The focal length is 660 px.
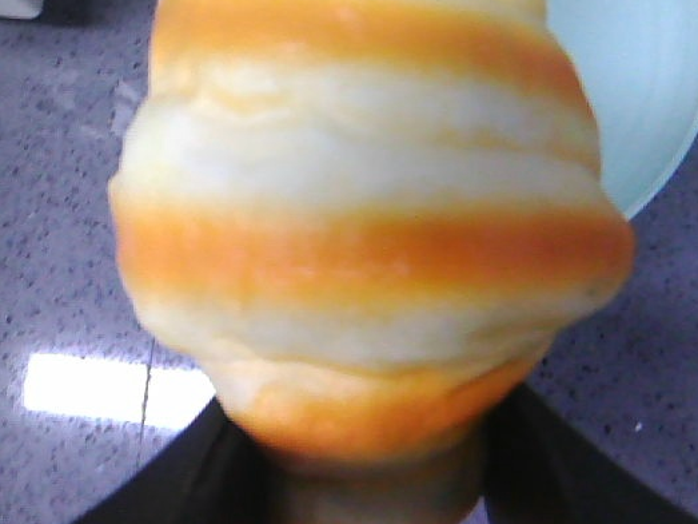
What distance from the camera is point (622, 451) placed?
24.7 centimetres

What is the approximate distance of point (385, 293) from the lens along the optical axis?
0.078 meters

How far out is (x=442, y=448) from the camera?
9.2 centimetres

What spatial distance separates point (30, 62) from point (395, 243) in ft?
0.807

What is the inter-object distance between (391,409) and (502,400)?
2.4cm

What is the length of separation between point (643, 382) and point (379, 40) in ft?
0.699

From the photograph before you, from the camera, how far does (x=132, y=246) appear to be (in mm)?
89

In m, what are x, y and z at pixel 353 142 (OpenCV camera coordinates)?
(0.000, -0.014, 0.077)

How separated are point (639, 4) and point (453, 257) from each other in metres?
0.216

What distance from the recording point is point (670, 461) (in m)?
0.246

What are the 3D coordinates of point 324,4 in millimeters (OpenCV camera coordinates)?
(-3, -31, 79)

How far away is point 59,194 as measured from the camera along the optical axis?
0.264 meters

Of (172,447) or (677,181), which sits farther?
(677,181)

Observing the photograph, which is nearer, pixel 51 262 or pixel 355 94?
pixel 355 94

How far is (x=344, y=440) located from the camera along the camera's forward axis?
0.280 ft

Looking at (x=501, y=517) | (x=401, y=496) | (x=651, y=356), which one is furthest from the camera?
(x=651, y=356)

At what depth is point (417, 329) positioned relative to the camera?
0.265ft

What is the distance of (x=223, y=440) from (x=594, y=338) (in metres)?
0.194

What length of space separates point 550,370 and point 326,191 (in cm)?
19.6

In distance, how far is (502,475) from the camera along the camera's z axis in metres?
0.080

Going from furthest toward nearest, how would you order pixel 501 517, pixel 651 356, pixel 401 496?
1. pixel 651 356
2. pixel 401 496
3. pixel 501 517

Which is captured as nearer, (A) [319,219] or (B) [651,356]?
(A) [319,219]

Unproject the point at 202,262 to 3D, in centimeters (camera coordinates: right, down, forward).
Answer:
(-1.8, 0.0, 8.2)
